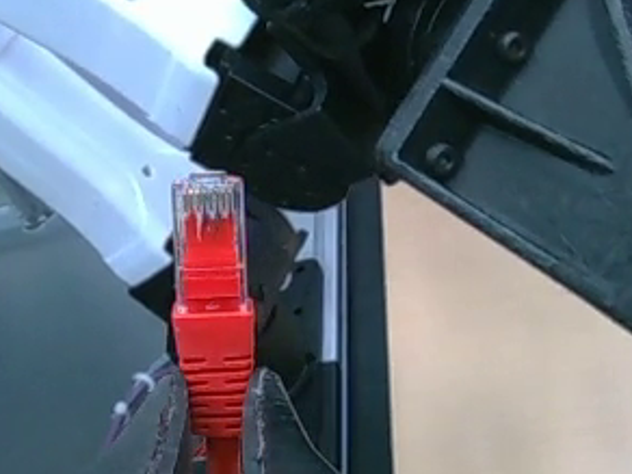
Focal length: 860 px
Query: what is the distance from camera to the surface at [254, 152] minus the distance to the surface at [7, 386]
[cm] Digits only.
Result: -31.3
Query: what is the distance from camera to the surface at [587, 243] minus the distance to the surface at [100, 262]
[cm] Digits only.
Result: -55.3
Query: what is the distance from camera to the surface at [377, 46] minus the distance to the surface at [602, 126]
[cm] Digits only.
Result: 13.0
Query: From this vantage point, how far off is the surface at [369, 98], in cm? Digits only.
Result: 31.8
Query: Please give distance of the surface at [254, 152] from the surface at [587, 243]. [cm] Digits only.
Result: 19.0
